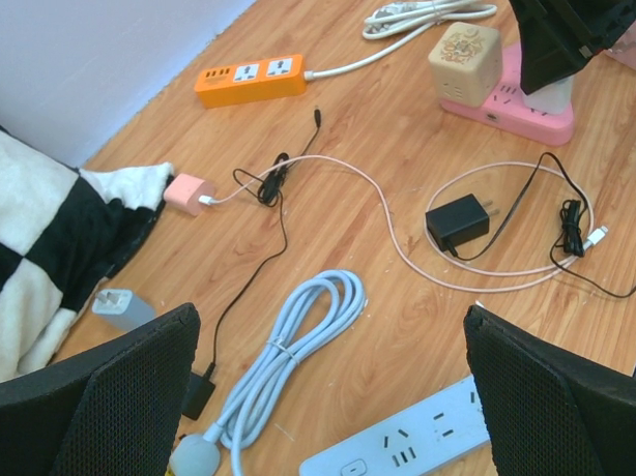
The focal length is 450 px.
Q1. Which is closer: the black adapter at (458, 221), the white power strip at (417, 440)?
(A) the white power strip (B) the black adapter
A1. A

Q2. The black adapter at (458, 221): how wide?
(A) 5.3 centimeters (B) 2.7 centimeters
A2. A

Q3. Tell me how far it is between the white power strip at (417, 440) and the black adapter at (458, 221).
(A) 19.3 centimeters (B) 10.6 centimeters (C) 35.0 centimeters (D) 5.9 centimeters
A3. A

